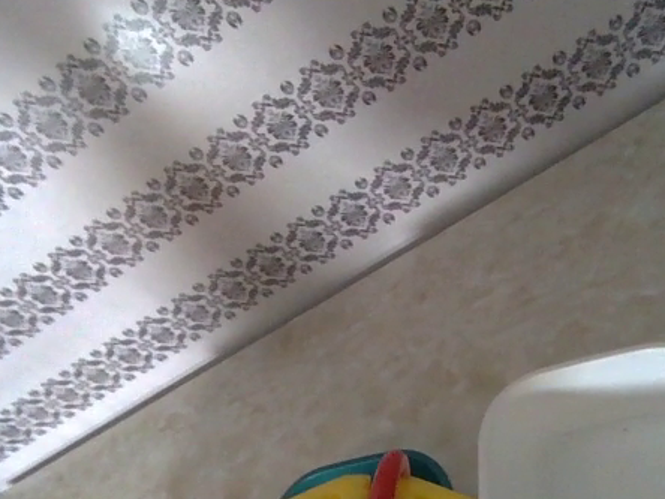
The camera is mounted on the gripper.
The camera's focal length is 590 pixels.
pixel (72, 280) or pixel (460, 342) farther away - pixel (72, 280)
range to pixel (168, 240) - 68 centimeters
pixel (50, 285) or pixel (68, 24) farther away - pixel (50, 285)
pixel (403, 283) z distance from camera - 66 centimeters
camera depth of pixel (322, 414) - 60 centimeters
range pixel (460, 342) to pixel (68, 24) - 46 centimeters
